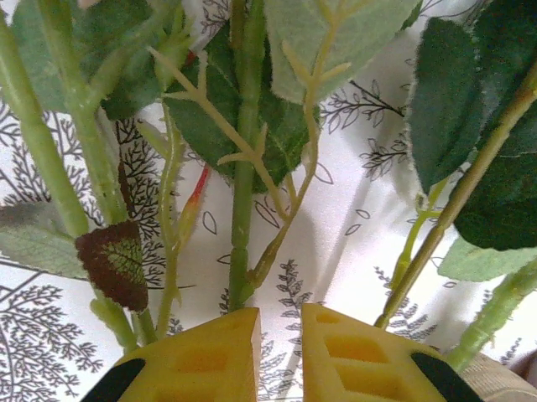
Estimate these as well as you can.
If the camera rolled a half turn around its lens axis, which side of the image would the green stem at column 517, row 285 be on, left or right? left
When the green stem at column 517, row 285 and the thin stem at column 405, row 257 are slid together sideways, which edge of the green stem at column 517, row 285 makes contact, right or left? left
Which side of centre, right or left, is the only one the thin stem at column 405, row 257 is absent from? left
